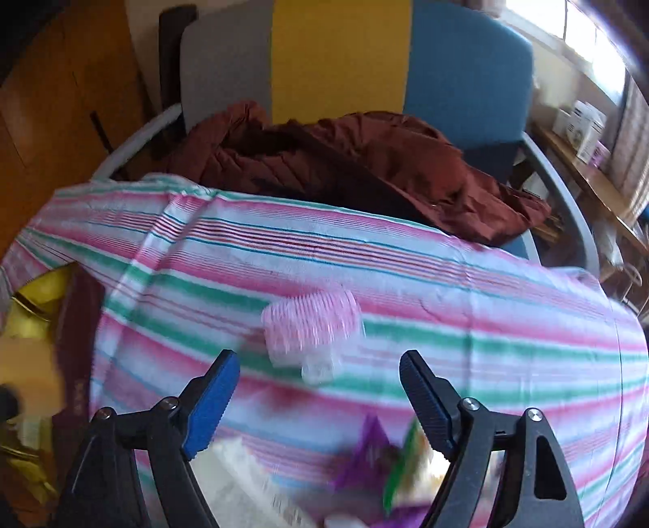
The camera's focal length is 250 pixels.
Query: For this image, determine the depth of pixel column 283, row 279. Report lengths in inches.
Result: Depth: 8.4in.
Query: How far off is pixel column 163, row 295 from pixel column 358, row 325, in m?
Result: approx 0.181m
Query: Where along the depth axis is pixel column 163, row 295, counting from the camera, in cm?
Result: Roughly 20.6cm from the viewpoint.
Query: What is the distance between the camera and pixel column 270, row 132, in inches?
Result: I'd say 13.4in.
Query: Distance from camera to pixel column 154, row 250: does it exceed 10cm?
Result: yep
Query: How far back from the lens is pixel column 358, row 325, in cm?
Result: The camera is 16.5cm from pixel column 358, row 325.
